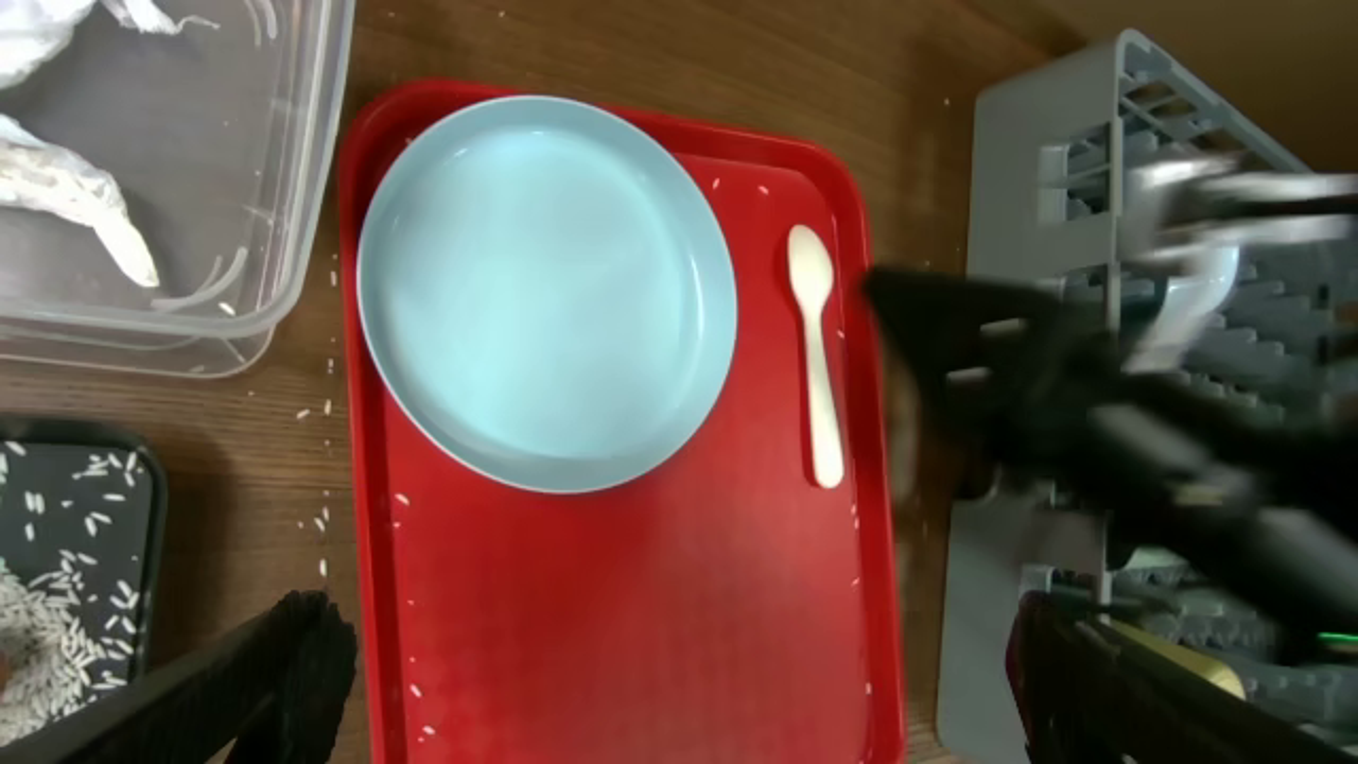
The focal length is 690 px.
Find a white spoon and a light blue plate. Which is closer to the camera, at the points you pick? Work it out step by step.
White spoon: at (809, 257), depth ≈ 41.2 cm
Light blue plate: at (548, 279), depth ≈ 33.1 cm
Depths: 33.1 < 41.2
Closer to the camera: light blue plate
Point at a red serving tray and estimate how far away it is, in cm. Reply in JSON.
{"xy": [643, 622], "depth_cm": 35.1}
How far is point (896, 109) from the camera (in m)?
0.469
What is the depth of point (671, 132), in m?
0.366
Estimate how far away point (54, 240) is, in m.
0.244
